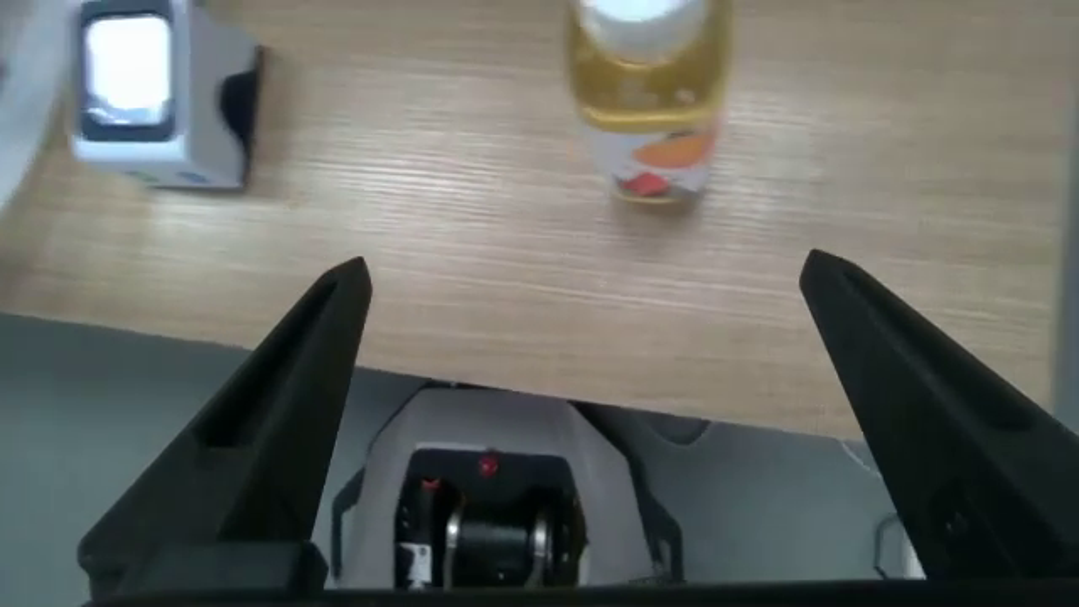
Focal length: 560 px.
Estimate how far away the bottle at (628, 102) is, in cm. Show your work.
True size: about 5.3 cm
Opposite edges: (575, 102), (722, 102)
Size in the image = 722 - 575 = 147 px
Distance = focal length * true size / size in the image = 560 * 5.3 / 147 = 20.2 cm
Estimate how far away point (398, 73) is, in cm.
38.4
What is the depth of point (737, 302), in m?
0.320
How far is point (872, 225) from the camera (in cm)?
30.8
